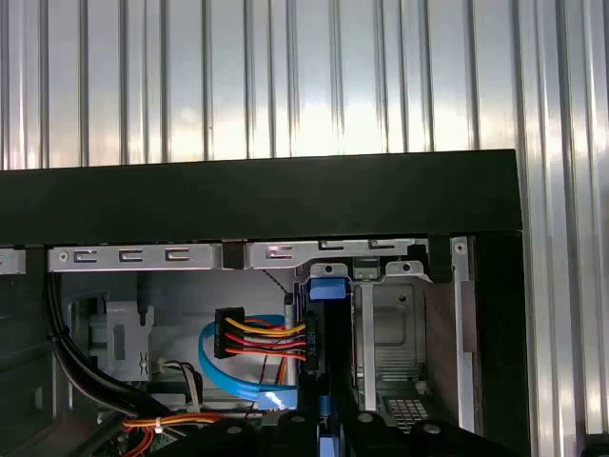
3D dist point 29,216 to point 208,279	194 mm
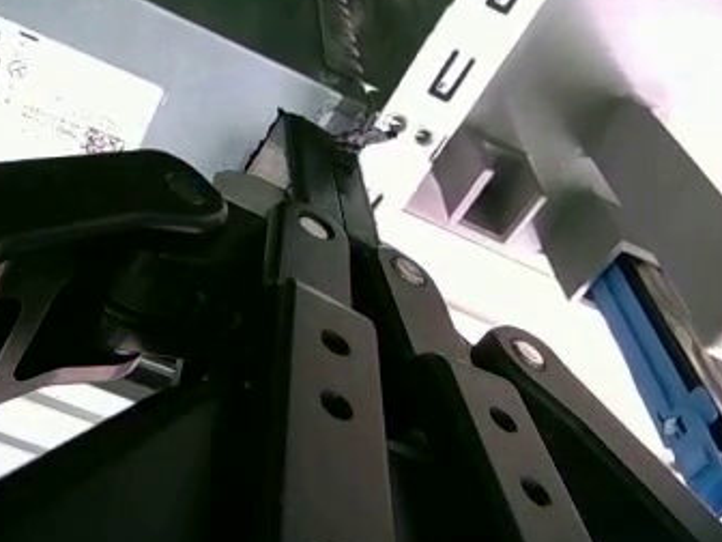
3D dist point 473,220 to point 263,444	295 mm
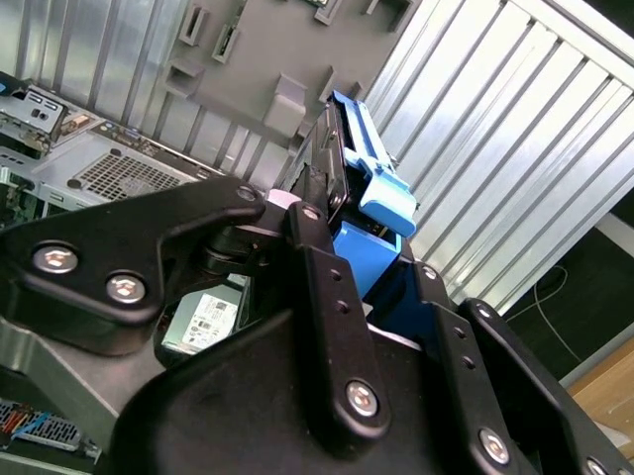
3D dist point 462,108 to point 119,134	399 mm
